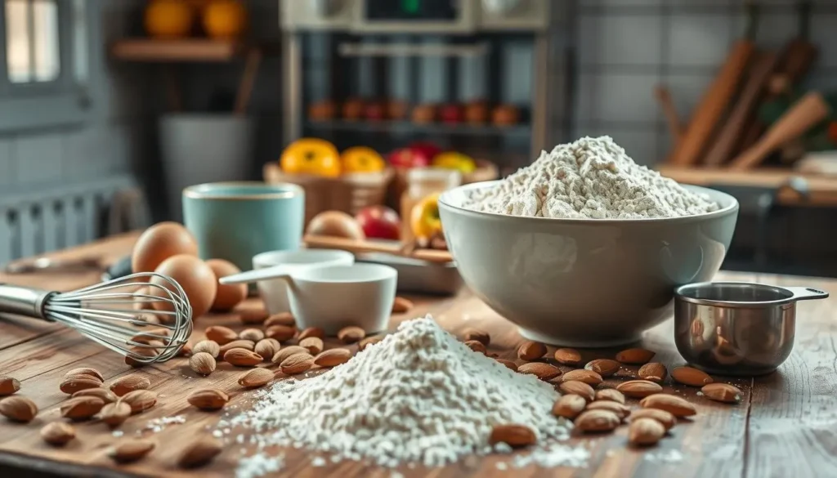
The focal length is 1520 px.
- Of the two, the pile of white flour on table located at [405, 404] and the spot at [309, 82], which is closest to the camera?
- The pile of white flour on table located at [405, 404]
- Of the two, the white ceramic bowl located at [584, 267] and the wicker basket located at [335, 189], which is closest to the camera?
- The white ceramic bowl
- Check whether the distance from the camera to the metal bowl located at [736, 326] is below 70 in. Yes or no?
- Yes
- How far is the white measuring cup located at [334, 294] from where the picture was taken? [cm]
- 118.8 cm
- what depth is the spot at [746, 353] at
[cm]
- 107.5 cm
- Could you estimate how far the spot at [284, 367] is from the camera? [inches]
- 42.9 in
